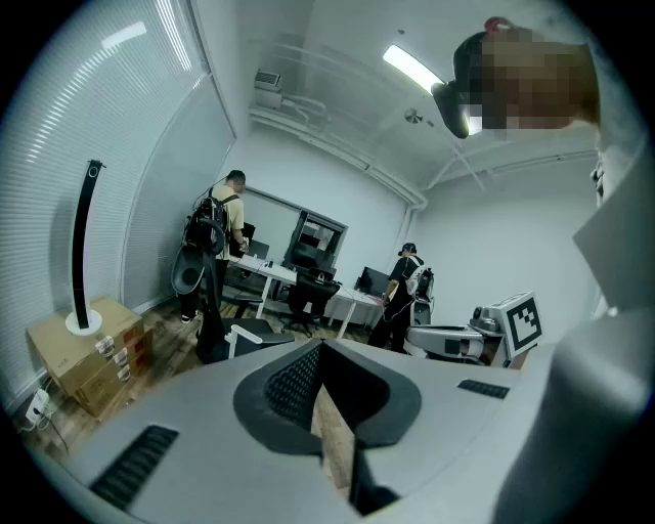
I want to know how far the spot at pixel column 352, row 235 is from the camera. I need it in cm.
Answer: 267.9cm.
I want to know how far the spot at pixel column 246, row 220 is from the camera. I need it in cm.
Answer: 231.5cm.
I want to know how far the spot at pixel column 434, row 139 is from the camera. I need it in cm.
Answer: 164.3cm.
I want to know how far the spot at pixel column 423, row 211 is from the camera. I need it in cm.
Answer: 279.0cm.
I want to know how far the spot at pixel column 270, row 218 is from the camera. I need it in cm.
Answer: 242.3cm.
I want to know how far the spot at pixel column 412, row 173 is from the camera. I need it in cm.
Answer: 252.7cm.
